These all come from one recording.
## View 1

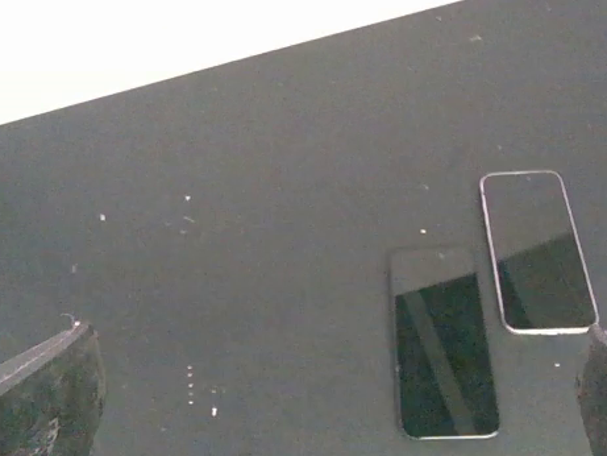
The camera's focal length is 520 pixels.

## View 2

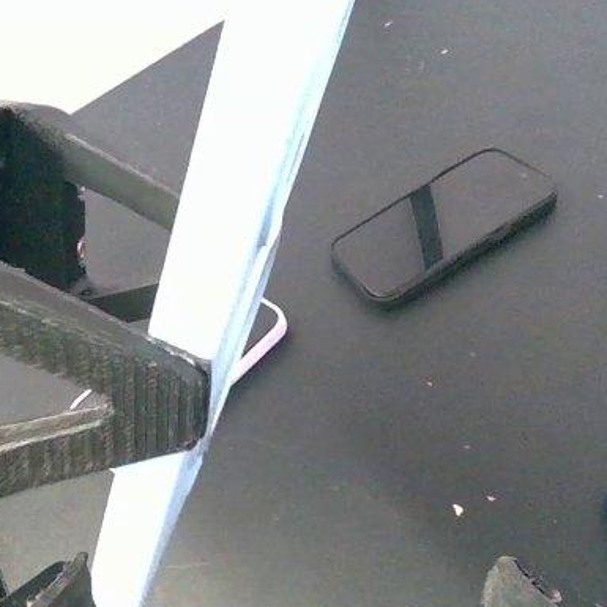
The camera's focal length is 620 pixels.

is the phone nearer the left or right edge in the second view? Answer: right
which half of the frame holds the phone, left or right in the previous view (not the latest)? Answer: right
